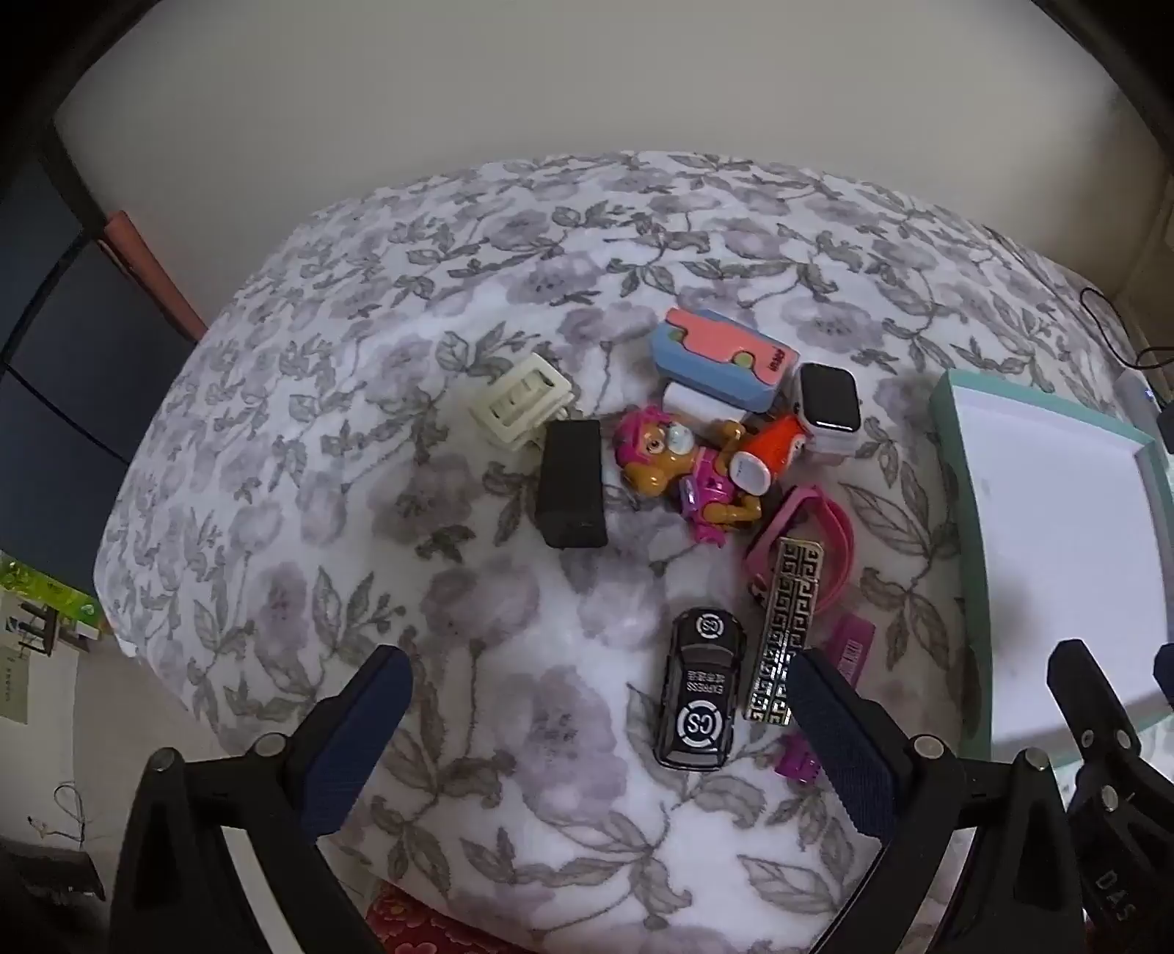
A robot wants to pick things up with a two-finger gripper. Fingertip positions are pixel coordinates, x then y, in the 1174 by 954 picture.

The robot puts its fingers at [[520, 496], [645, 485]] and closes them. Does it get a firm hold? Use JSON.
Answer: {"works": true}

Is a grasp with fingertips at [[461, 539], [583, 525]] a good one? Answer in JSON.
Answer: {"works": false, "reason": "finger_hits_object"}

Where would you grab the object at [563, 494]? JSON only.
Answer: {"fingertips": [[532, 497], [632, 485]]}

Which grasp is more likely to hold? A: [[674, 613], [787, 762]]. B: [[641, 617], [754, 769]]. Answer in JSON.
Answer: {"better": "B", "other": "slips"}

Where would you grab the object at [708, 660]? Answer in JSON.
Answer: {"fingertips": [[639, 680], [756, 698]]}

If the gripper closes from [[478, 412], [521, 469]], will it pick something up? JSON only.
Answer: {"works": true}

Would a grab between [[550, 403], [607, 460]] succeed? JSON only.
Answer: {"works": false, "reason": "finger_hits_object"}

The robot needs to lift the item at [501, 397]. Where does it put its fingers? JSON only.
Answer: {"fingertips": [[473, 462], [574, 365]]}

